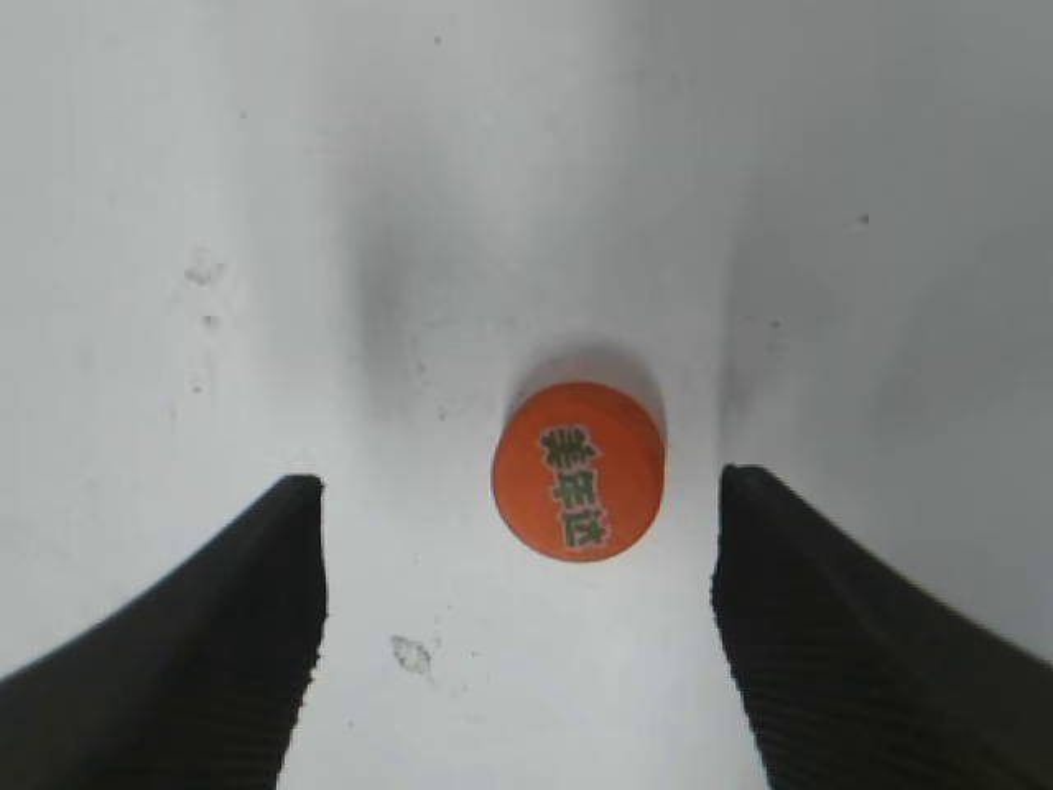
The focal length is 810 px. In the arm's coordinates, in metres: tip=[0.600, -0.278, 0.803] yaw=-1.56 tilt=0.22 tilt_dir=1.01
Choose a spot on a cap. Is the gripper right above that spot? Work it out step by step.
Cap: pixel (578, 471)
Spot straight below the gripper: (530, 511)
Offset right in the image ≈ 0.007 m
Offset up in the image ≈ 0.008 m
Image right, in the arm's axes = (cos(yaw), sin(yaw)) = (cos(-1.56), sin(-1.56)) = (0.011, -1.000)
Image up, in the arm's axes = (-sin(yaw), cos(yaw)) = (1.000, 0.011)
Move = offset right × image right + offset up × image up = 0.007 × (0.011, -1.000) + 0.008 × (1.000, 0.011) = (0.008, -0.007) m
New position = tip + move = (0.600, -0.278) + (0.008, -0.007) = (0.608, -0.285) m
Distance to move = √(0.008² + (-0.007)²) = 0.011 m
Lined up (within 0.02 m)? 0.011 < 0.02, so yes
